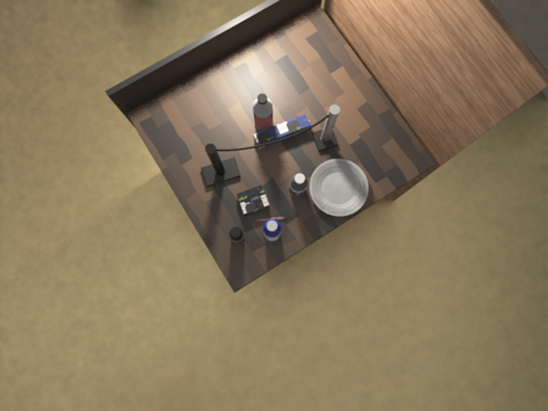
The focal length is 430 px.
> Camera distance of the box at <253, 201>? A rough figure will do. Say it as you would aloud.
One hundred thirty-seven centimetres.
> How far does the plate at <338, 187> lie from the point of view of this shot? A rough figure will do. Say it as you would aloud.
One hundred forty-one centimetres.
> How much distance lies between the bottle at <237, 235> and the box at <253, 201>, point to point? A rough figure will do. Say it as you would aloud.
Fourteen centimetres.
